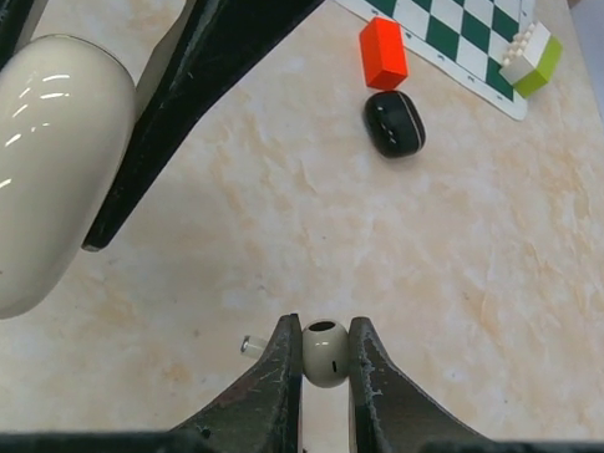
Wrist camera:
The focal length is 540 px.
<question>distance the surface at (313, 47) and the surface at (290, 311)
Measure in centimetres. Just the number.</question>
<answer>21.1</answer>
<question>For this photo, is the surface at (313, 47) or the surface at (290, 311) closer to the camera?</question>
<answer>surface at (290, 311)</answer>
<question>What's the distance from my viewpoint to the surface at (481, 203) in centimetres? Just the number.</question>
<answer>45.9</answer>
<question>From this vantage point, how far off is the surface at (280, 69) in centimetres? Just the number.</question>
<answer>40.6</answer>
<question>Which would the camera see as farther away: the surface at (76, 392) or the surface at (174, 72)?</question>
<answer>surface at (76, 392)</answer>
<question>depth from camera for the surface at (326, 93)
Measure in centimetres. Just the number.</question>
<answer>41.9</answer>
